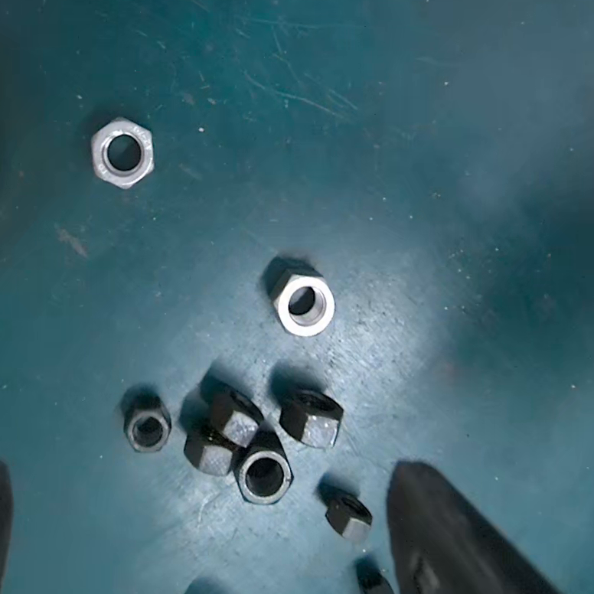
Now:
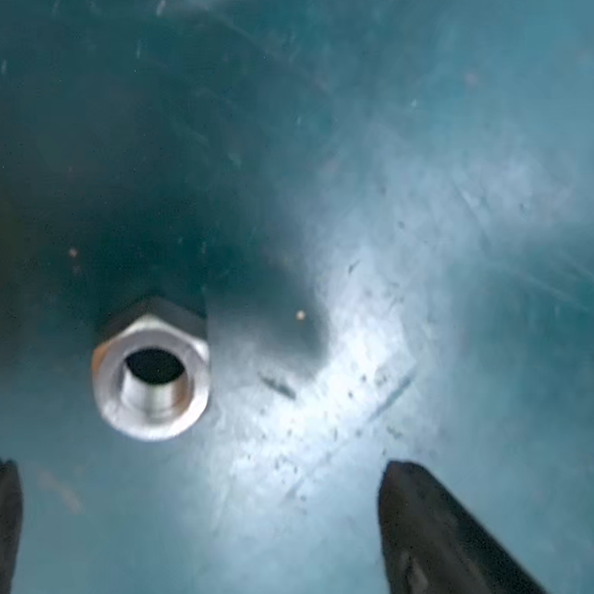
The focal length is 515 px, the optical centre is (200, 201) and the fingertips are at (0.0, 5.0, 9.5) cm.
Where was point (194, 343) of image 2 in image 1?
[145, 133]
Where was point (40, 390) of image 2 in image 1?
[63, 170]
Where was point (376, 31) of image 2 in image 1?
out of view
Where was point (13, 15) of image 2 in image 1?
out of view
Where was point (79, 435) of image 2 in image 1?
[84, 196]
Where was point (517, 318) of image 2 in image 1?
[316, 128]
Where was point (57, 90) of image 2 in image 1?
[71, 11]
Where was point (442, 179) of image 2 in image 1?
[266, 54]
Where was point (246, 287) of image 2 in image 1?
[171, 114]
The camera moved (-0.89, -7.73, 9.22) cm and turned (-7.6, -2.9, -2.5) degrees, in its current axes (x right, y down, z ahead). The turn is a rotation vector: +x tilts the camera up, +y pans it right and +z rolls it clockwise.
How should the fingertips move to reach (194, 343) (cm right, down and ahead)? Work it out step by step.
Same point in image 1: (145, 133)
Lens distortion: small
With the camera's turn undone = (145, 133) rotated by (7.6, 2.9, 2.5) degrees = (175, 60)
Shift in y = 60 - 343 = -283 px
Pixels from centre = 60 - 201 = -141 px
Depth = (focal length × move down - pixels from centre × move ahead) / shift = (515 × (-7.73) - (-141) × 9.22) / (-283) = (-3980.95 - (-1300.02)) / (-283) = -2680.93 / (-283) = 9.5 cm
Right of the camera ≈ -0.1 cm
Down from the camera ≈ 2.4 cm
Offset = (right, down, depth) - fingertips = (-0.1, 2.4, 9.5) - (0.0, 5.0, 9.5) = (-0.1, -2.6, 0.0) cm
Would the fingertips close on that exact spot? no
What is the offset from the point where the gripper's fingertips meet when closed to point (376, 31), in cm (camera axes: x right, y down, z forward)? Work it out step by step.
Same point in image 1: out of view, so can't triangulate
Depth ≈ 9.8 cm
Right of the camera ≈ 3.4 cm
Down from the camera ≈ -3.0 cm
Offset = (right, down, depth) - fingertips = (3.4, -3.0, 9.8) - (0.0, 5.0, 9.5) = (3.4, -8.0, 0.3) cm
Would the fingertips close on that exact spot? no
